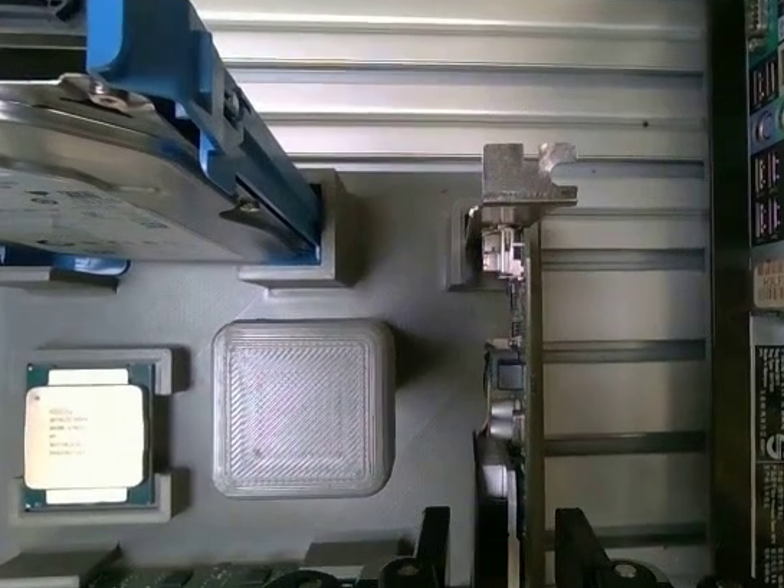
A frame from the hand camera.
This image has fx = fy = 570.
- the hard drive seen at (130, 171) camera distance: 10.5cm
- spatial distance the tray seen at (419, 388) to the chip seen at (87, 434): 12.3cm
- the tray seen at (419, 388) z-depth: 22.8cm
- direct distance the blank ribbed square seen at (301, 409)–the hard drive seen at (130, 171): 5.8cm
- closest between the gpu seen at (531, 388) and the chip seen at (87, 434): The gpu
